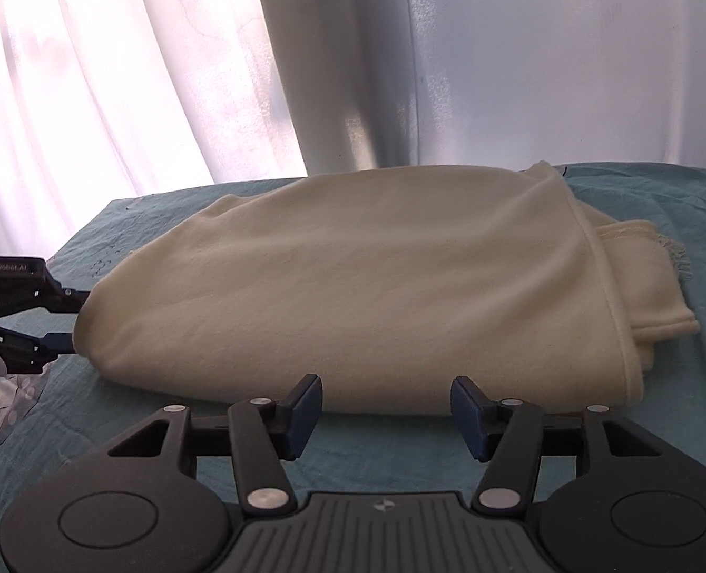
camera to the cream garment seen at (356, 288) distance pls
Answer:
about 23.3 cm
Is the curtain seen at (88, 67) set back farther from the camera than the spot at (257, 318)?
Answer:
yep
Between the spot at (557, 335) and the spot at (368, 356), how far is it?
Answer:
about 9.4 cm
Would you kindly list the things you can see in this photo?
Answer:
I can see a folded beige cloth item, a teal cloth beneath it, pale curtains, a black gripper in front and part of another black gripper at the left.
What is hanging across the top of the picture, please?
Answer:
Pale, light-coloured curtains are hanging there.
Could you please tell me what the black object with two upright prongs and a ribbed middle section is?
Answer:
A robot gripper
